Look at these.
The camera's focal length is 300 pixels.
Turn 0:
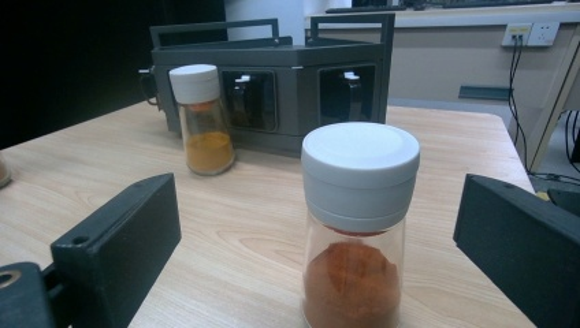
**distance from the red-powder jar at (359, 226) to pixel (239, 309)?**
Somewhere around 5.5 inches.

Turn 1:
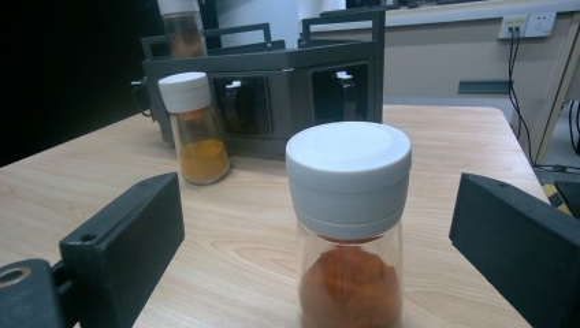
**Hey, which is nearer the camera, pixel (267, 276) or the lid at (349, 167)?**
The lid at (349, 167), it seems.

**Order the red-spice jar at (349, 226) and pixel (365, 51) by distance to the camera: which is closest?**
the red-spice jar at (349, 226)

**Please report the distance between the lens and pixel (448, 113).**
Roughly 22.6 inches from the viewpoint.

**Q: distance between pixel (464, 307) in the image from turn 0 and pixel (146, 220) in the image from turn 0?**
Around 9.4 inches.

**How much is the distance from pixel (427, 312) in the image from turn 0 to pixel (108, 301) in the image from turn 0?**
About 8.9 inches apart.

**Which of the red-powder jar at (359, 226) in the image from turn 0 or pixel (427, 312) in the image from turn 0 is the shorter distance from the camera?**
That's the red-powder jar at (359, 226) in the image from turn 0.

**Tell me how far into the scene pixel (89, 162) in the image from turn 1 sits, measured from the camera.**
Approximately 21.7 inches.

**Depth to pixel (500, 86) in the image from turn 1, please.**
I'd say 60.9 inches.

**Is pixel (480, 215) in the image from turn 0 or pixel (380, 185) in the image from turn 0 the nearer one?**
Pixel (480, 215) in the image from turn 0 is the nearer one.

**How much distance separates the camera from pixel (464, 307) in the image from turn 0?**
About 8.6 inches from the camera.

